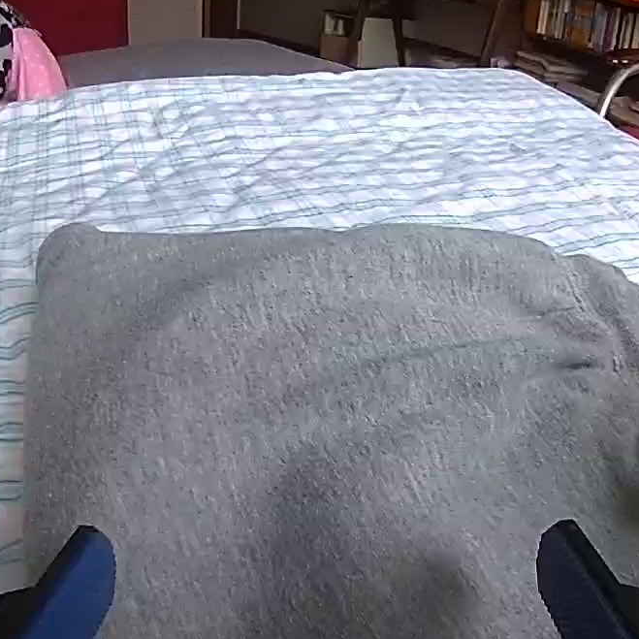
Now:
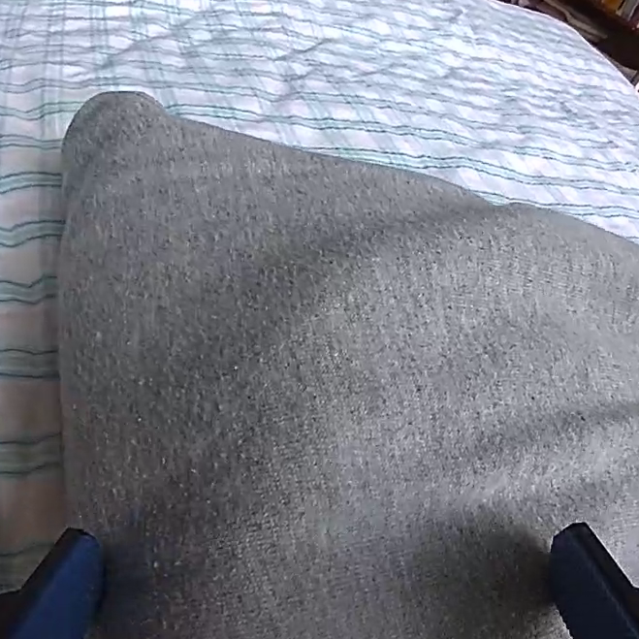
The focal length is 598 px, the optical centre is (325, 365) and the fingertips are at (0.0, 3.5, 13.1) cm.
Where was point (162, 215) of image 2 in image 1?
[84, 302]
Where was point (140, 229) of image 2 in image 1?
[61, 314]
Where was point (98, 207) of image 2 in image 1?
[40, 309]
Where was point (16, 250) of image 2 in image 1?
[14, 360]
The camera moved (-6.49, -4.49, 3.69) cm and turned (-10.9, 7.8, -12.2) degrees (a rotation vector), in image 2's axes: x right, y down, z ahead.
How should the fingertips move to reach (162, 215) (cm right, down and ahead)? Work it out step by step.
In image 1: (84, 302)
Lens distortion: too large to triangulate
Depth ~ 15.2 cm
Right of the camera ~ -4.4 cm
Down from the camera ~ -4.0 cm
Offset = (right, down, depth) - fingertips = (-4.4, -4.0, 15.2) - (0.0, 3.5, 13.1) = (-4.4, -7.5, 2.1) cm
Is that point where the fingertips would close? no
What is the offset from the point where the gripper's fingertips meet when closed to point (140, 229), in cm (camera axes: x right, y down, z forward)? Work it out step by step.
In image 1: (61, 314)
Lens distortion: too large to triangulate
Depth ~ 15.0 cm
Right of the camera ~ -4.9 cm
Down from the camera ~ -3.6 cm
Offset = (right, down, depth) - fingertips = (-4.9, -3.6, 15.0) - (0.0, 3.5, 13.1) = (-4.9, -7.1, 1.9) cm
Is that point where the fingertips would close? no
